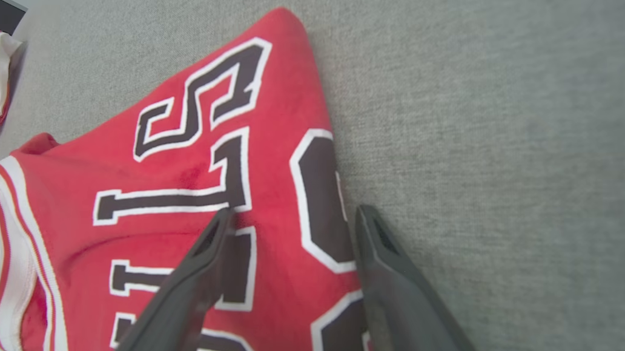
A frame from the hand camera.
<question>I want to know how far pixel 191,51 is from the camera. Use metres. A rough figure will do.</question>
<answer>roughly 0.14 m</answer>
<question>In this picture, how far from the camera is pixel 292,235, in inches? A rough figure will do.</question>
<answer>roughly 3 in</answer>
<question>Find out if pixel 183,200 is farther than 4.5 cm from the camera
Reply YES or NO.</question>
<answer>YES</answer>
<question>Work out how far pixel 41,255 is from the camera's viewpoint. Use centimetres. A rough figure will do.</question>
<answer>roughly 14 cm</answer>
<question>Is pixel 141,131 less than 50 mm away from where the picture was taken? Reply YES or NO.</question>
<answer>NO</answer>
